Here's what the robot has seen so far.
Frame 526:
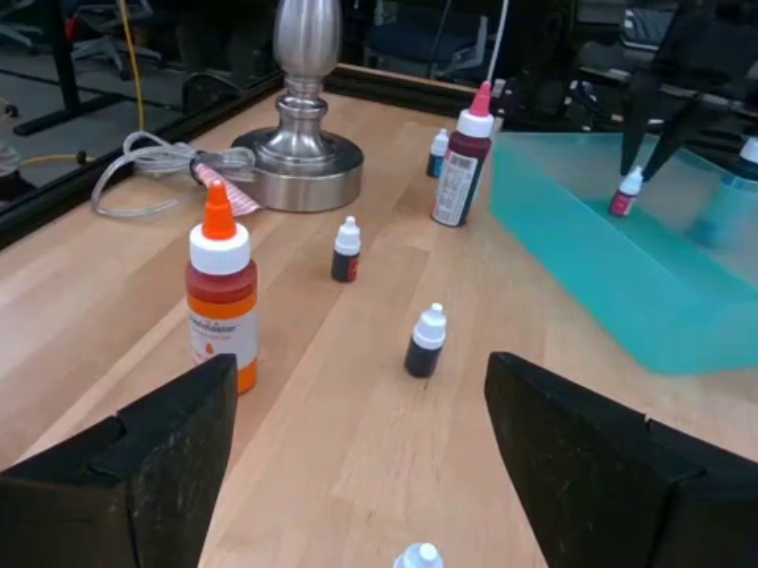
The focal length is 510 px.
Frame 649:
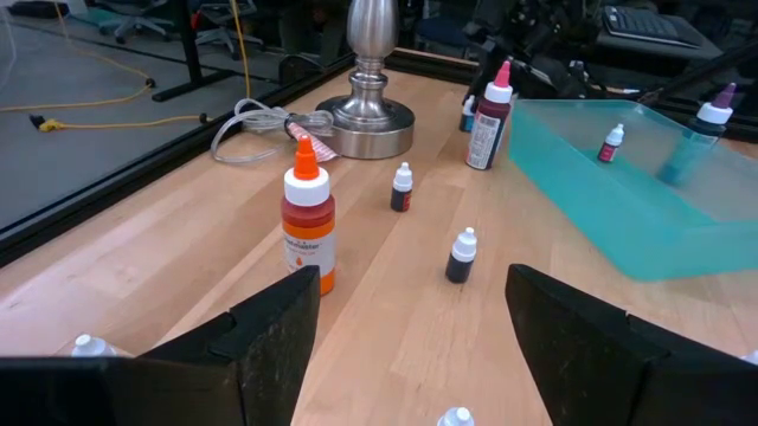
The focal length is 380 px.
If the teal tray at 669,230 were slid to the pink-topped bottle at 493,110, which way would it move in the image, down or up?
Up.
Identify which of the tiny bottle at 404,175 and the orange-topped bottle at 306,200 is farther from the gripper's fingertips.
The tiny bottle.
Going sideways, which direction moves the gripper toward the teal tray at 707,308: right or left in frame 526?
Right.
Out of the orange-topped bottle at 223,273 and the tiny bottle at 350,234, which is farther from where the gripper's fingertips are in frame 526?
The tiny bottle.
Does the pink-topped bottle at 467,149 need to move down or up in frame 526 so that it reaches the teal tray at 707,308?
Down.
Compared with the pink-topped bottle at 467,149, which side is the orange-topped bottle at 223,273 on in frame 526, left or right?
Left.
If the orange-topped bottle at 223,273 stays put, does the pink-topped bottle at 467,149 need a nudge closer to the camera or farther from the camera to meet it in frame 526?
Closer.
